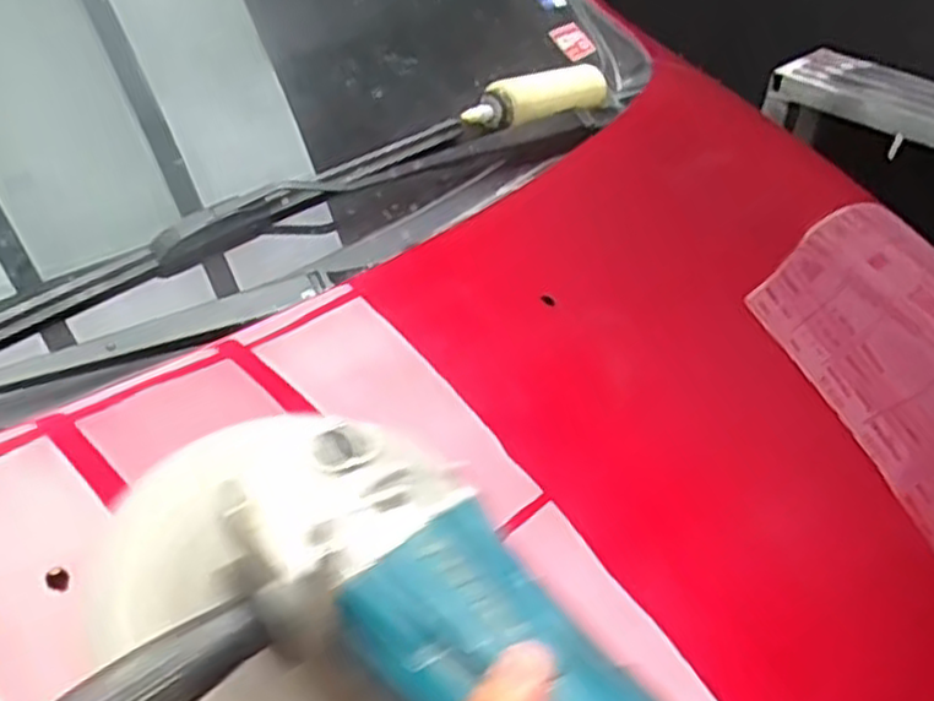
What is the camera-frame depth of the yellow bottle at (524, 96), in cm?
91.6
